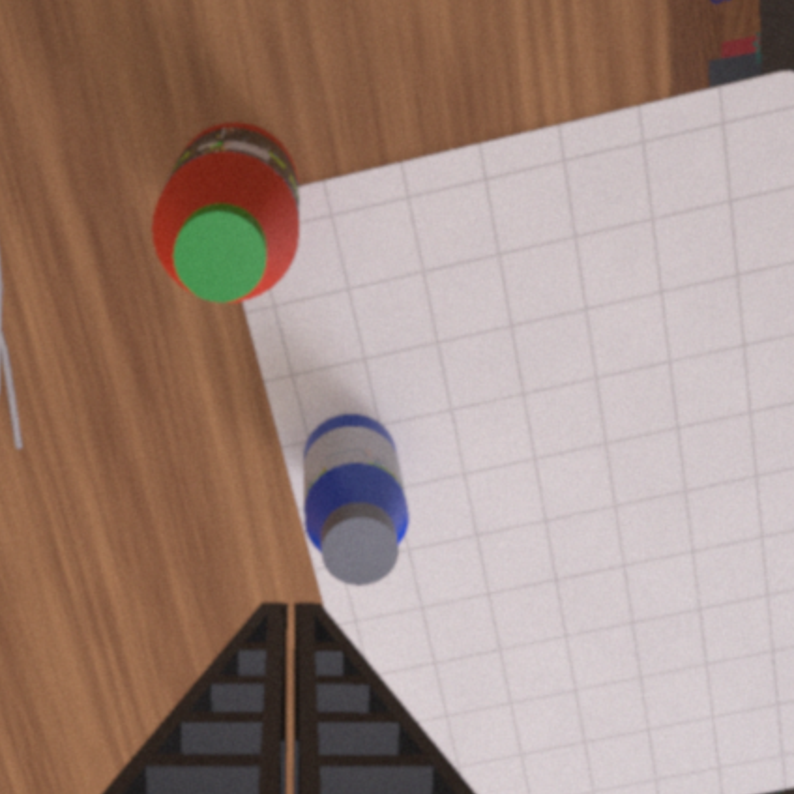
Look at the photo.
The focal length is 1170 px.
The sideways correction needed to align the end effector with the bottle at [354, 499] is 24 millimeters to the right.
Looking through the camera, the bottle at [229, 214] is about 371 millimeters away.
In the gripper's own frame, the bottle at [229, 214]'s up/down displacement from the approach line is 17 millimeters up.
